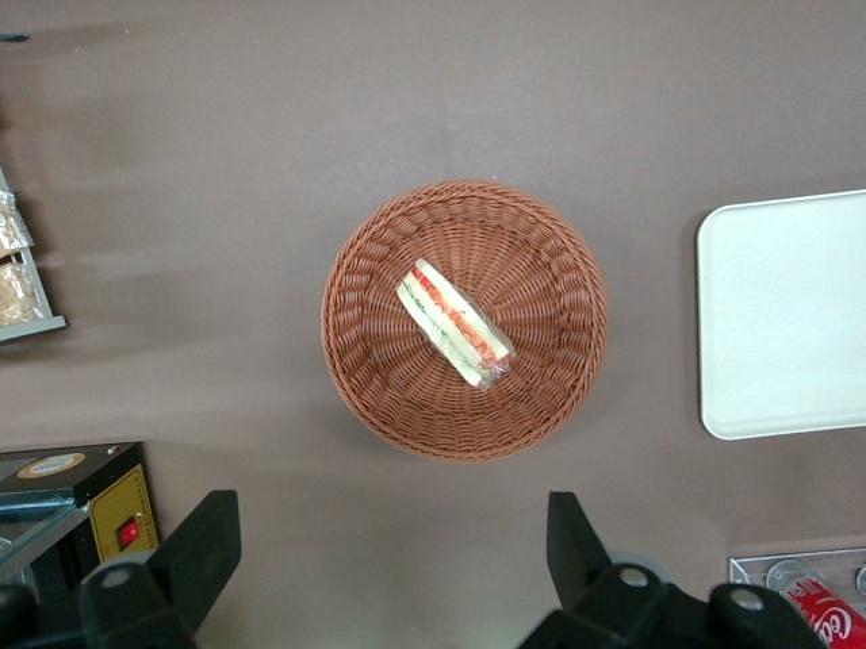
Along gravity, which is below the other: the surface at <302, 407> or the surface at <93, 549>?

the surface at <302, 407>

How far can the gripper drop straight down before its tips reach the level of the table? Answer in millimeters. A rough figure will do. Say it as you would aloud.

four hundred thirty-two millimetres

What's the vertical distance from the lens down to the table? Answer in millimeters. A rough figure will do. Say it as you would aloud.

five hundred eighty-two millimetres

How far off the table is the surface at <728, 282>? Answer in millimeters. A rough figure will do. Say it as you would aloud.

zero millimetres

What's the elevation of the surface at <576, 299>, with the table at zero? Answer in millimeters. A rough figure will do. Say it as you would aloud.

thirty-seven millimetres

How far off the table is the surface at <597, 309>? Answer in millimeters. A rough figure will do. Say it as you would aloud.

fifty-seven millimetres

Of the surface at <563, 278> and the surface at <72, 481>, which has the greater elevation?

the surface at <72, 481>

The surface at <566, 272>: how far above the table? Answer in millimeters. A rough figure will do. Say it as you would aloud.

thirty-three millimetres

